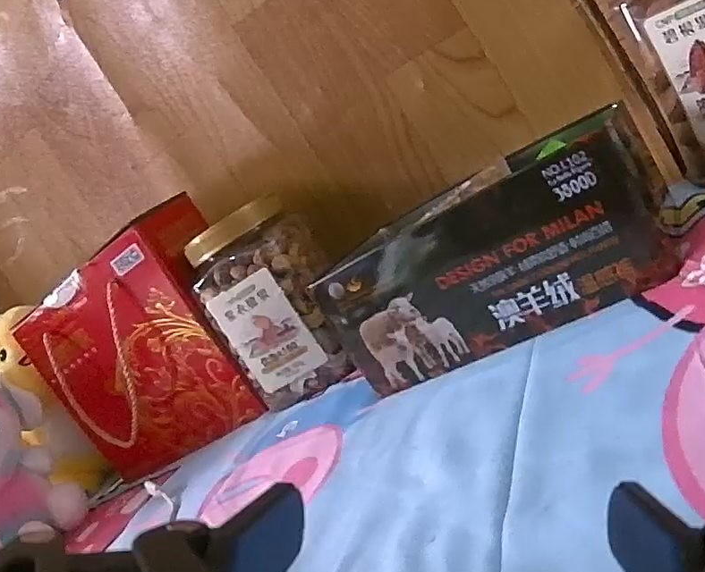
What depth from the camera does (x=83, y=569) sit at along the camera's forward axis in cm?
8.2

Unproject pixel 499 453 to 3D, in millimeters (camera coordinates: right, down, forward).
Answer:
(59, 68, 259)

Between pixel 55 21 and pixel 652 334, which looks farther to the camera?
pixel 55 21

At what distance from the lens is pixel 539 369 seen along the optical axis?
304 millimetres

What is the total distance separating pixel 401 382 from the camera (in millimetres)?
395

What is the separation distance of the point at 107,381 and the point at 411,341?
331mm

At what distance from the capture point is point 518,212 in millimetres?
322

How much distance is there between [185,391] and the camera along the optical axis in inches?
22.21

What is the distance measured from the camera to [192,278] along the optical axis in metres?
0.541

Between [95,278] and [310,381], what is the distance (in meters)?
0.209

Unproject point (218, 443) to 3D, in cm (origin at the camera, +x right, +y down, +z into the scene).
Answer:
(-11.4, 12.9, 53.7)

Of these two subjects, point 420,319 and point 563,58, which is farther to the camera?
point 563,58

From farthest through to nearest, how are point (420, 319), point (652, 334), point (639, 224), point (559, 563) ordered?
point (420, 319), point (639, 224), point (652, 334), point (559, 563)

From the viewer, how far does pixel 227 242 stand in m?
0.510

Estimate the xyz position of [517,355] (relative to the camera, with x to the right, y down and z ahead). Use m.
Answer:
(0.086, 0.036, 0.338)

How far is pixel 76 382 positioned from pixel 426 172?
377mm

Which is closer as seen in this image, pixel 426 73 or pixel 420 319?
pixel 420 319

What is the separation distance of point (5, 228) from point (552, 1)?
2.122 feet

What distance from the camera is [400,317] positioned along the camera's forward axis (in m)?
0.377

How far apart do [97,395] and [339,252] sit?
26.7 centimetres

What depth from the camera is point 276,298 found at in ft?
1.633

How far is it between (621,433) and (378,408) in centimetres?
19.1

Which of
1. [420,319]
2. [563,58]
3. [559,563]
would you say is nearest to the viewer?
[559,563]
